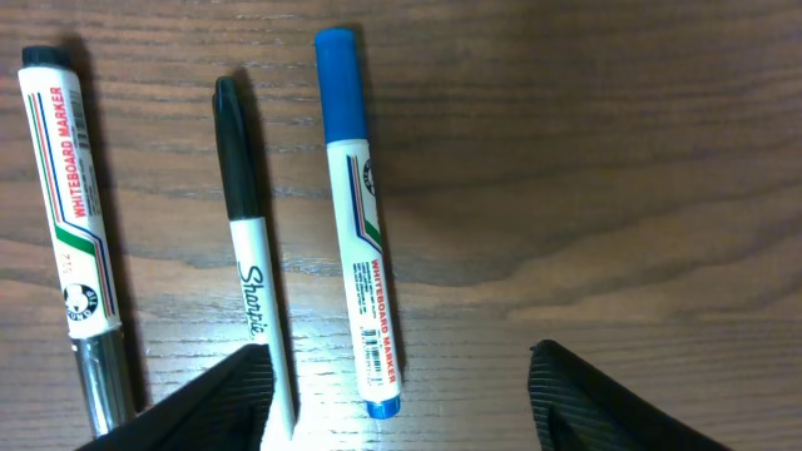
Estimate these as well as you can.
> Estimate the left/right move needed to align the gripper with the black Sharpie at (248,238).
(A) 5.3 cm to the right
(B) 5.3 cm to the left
(B)
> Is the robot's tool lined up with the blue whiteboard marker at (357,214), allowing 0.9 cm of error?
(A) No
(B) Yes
(A)
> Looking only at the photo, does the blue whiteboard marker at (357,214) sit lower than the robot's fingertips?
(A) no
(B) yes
(A)
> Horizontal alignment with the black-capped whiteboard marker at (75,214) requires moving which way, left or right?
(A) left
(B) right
(A)
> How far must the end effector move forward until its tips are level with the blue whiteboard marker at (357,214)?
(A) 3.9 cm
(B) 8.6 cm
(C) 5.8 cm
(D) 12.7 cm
(C)
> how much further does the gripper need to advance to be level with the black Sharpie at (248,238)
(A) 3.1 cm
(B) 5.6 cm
(B)
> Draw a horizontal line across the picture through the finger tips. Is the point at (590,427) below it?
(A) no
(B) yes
(B)
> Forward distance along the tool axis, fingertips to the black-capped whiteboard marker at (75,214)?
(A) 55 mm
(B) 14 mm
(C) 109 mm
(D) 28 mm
(A)
